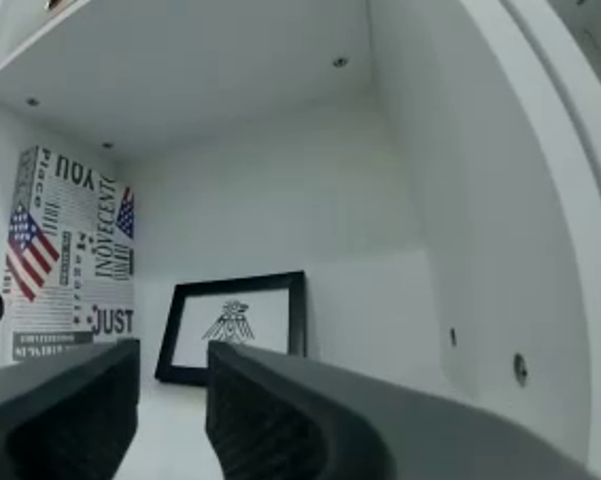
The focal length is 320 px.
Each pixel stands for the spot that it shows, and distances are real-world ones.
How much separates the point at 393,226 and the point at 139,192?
0.331 meters

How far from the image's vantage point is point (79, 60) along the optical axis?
21.4 cm

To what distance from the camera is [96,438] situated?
7.5 cm

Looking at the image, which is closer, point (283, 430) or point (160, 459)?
point (283, 430)

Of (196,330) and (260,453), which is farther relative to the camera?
(196,330)

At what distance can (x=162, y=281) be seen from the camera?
383 millimetres

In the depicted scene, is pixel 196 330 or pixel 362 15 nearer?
pixel 362 15

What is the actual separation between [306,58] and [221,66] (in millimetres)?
86

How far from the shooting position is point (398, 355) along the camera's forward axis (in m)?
0.321

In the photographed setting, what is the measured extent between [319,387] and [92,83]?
327 mm

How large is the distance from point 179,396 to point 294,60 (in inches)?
17.43

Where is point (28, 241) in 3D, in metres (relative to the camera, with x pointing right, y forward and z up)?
(-0.254, 0.234, -0.010)

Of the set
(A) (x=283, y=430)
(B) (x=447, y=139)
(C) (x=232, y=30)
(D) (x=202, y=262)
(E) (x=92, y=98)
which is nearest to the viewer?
(A) (x=283, y=430)

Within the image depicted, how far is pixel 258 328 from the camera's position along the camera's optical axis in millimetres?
321

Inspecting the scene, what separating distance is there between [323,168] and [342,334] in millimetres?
172

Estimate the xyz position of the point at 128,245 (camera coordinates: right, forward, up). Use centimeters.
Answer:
(-22.5, 38.9, -1.3)

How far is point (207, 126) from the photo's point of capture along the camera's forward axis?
0.380 metres

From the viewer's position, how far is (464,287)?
22.5 centimetres

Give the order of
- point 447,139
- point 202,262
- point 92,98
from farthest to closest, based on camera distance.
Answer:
1. point 202,262
2. point 92,98
3. point 447,139

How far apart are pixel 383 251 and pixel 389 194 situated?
0.190 ft

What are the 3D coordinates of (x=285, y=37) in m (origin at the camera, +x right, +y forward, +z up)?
(-0.003, 0.264, 0.182)

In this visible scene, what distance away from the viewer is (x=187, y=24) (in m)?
0.218

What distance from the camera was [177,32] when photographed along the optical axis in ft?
0.734
